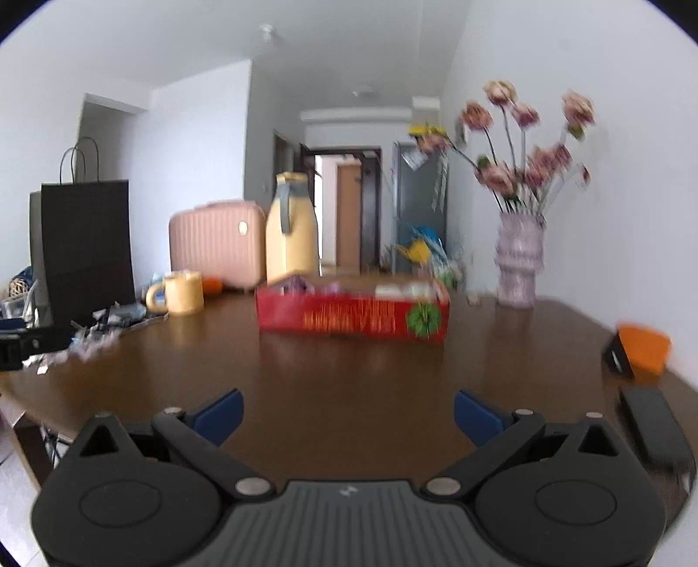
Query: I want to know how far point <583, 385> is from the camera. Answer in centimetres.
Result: The depth is 34.1 cm.
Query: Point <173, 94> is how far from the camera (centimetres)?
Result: It's roughly 256.1 cm from the lens.
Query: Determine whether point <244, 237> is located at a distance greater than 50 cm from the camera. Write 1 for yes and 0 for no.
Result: 1
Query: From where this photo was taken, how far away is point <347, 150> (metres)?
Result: 4.471 m.
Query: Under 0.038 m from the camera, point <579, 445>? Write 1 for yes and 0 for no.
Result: 0
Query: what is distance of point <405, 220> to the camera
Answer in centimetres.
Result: Close to 316.3 cm.
